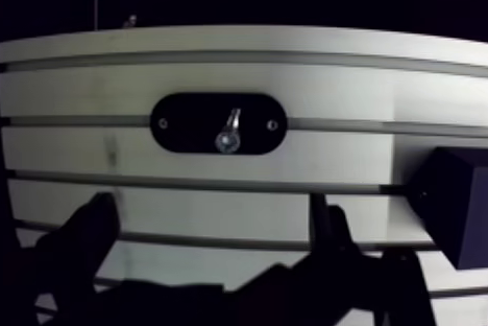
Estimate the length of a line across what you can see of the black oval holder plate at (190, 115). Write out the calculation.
True size ~ 10.3 cm
Opposite edges: (150, 123), (287, 123)
Size in the image = 287 - 150 = 137 px
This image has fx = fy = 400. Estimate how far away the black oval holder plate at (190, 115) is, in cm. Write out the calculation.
Depth = focal length * true size / size in the image = 400 * 10.3 / 137 = 30.1 cm
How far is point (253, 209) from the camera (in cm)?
31.7
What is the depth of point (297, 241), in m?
0.33
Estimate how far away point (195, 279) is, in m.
0.33
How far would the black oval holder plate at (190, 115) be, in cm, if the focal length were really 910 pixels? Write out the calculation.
Depth = focal length * true size / size in the image = 910 * 10.3 / 137 = 68.4 cm
